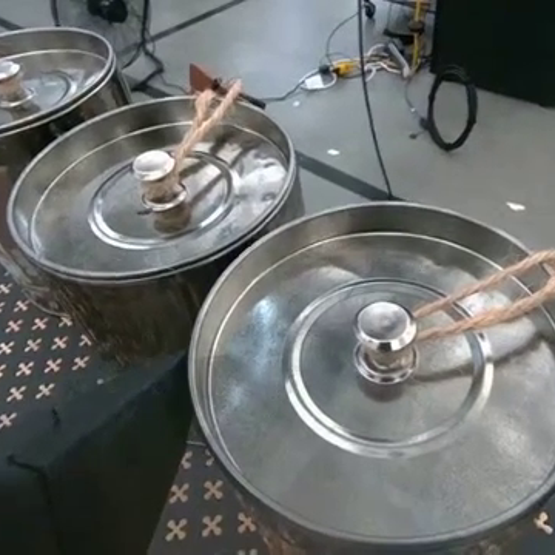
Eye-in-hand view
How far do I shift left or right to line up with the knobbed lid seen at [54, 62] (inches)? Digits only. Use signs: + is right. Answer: -4.5
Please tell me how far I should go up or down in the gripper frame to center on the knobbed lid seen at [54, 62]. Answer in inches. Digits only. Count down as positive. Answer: -2.6
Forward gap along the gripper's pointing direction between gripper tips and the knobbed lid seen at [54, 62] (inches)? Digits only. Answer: 4.1
